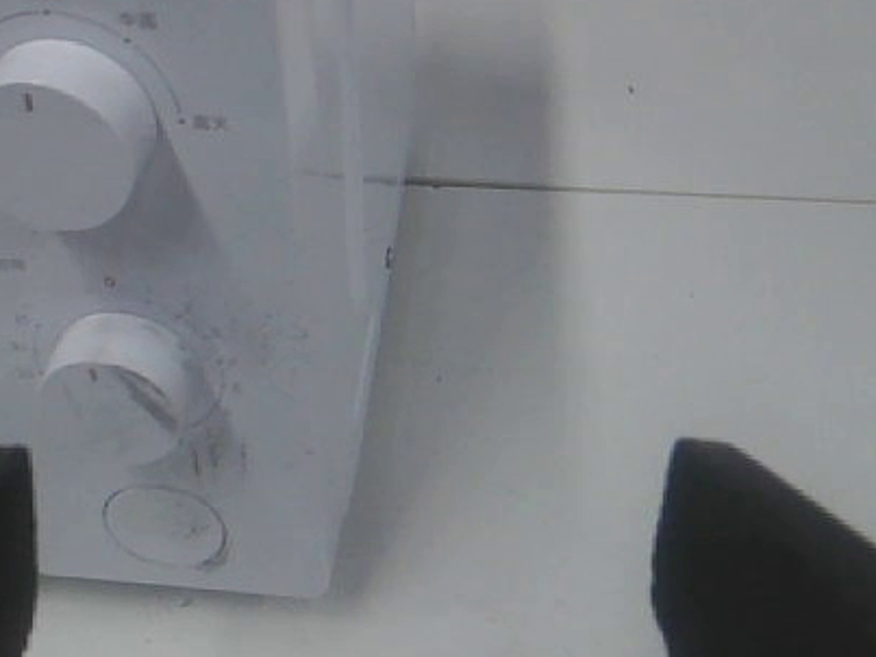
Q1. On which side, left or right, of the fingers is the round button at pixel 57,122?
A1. left

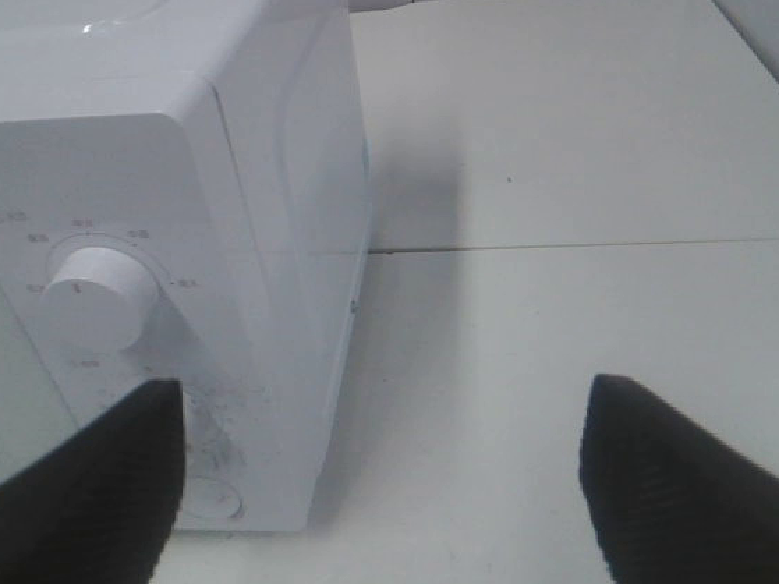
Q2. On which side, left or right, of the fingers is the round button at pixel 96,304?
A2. left

